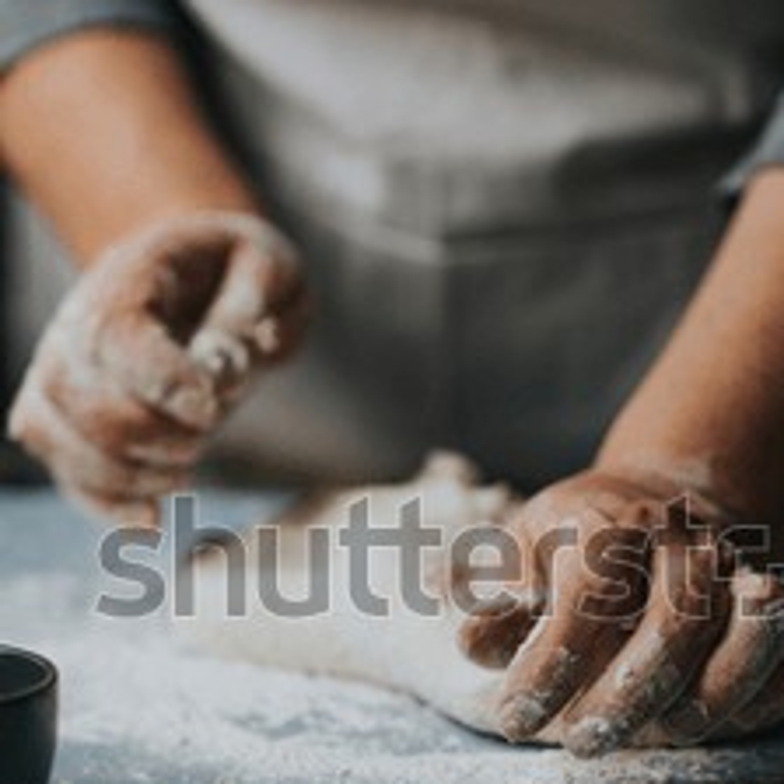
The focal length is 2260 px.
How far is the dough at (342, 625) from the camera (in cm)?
126.7
